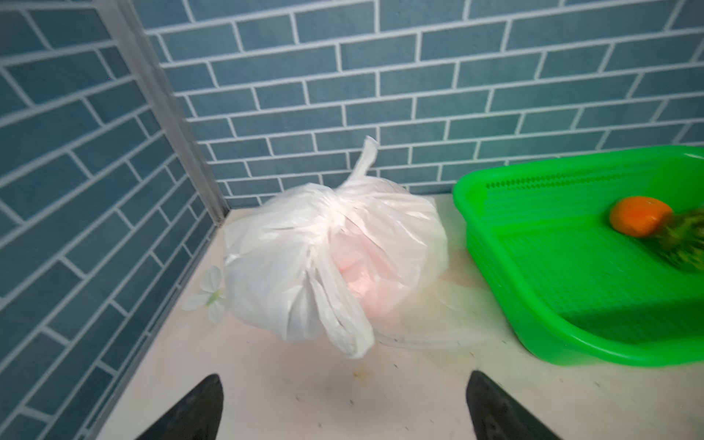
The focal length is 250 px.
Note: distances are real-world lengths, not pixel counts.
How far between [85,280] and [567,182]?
694 mm

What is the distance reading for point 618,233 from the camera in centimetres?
39.2

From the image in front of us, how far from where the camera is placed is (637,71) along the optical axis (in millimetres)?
386

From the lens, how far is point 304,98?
430 millimetres

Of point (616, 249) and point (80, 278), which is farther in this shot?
point (616, 249)

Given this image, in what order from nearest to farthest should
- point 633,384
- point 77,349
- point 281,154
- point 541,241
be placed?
point 633,384, point 77,349, point 541,241, point 281,154

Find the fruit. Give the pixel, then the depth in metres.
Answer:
(355, 267), 0.287 metres

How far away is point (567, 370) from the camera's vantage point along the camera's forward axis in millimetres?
268

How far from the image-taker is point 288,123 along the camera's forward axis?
1.508 feet

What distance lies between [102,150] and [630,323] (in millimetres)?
727

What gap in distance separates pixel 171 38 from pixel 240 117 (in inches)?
5.37

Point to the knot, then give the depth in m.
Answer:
(336, 203), 0.315 m

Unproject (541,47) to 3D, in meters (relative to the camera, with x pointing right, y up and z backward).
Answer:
(0.292, 0.264, -0.364)

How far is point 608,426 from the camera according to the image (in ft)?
0.760

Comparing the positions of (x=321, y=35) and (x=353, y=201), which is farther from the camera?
(x=321, y=35)

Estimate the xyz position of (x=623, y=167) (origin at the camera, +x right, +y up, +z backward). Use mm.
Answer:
(411, 100, -361)

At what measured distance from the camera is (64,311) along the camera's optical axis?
0.299 meters

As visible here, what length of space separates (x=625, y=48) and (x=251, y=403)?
68.3cm

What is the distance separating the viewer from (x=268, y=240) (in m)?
0.306
